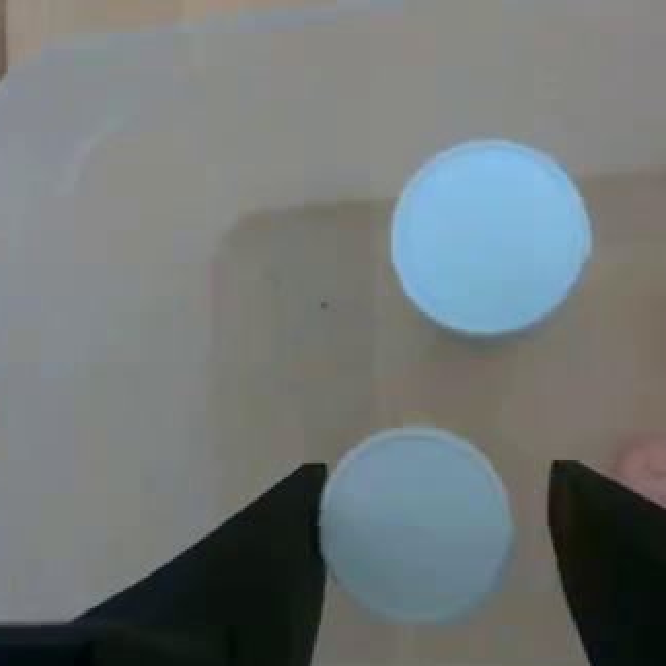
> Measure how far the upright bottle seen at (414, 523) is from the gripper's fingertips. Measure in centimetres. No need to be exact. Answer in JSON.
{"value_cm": 2}
